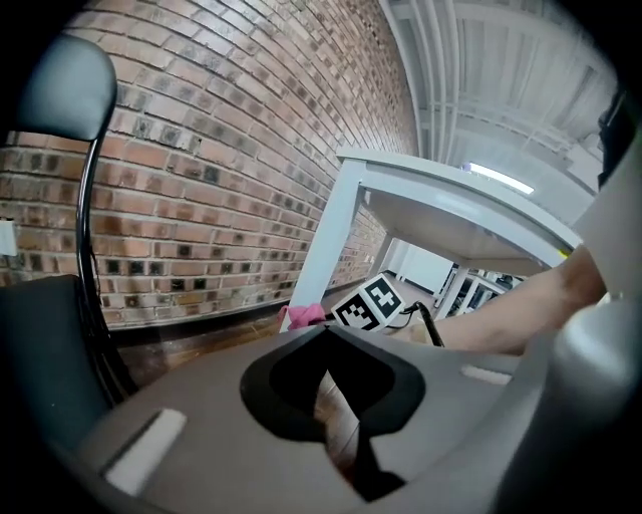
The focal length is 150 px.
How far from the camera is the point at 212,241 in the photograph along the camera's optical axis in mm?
432

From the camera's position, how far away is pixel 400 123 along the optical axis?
3.740 ft

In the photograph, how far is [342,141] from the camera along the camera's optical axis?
0.70 m

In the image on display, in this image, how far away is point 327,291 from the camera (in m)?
1.28

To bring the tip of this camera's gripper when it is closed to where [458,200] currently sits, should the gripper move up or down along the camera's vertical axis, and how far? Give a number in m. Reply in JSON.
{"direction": "up", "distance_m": 0.134}

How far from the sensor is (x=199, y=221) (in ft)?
1.23

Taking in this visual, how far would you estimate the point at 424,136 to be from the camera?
74.32 inches

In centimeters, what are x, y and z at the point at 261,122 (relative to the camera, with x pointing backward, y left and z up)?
(-38.2, 20.3, 41.9)

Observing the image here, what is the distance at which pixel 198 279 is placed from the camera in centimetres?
43.1

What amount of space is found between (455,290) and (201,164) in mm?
1262

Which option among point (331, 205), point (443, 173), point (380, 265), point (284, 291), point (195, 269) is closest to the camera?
point (443, 173)

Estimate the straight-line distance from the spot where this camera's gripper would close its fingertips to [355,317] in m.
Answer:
0.10

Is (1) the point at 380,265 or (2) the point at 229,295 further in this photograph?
(1) the point at 380,265

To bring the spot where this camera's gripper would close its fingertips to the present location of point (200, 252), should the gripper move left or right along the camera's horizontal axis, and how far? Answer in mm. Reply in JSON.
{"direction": "left", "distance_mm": 407}

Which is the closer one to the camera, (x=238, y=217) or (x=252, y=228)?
(x=238, y=217)

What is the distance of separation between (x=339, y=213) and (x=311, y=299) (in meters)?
0.20

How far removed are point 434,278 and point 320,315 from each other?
11.984 ft

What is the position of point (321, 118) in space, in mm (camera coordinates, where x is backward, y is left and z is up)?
(-539, 11, 585)

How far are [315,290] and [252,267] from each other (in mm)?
400

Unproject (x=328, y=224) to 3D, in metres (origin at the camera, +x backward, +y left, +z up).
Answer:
(-0.298, -0.009, 0.055)

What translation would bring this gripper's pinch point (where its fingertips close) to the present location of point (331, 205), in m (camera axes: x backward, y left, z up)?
(-0.183, -0.007, 0.146)

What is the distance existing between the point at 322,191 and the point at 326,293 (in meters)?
0.85

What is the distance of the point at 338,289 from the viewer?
1469 mm

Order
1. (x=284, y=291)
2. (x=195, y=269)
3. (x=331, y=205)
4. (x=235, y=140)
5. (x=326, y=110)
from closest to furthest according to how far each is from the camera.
(x=331, y=205), (x=235, y=140), (x=195, y=269), (x=326, y=110), (x=284, y=291)

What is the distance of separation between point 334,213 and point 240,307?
622 millimetres

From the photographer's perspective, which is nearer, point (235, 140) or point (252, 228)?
point (235, 140)

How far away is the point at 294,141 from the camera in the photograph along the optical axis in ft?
1.65
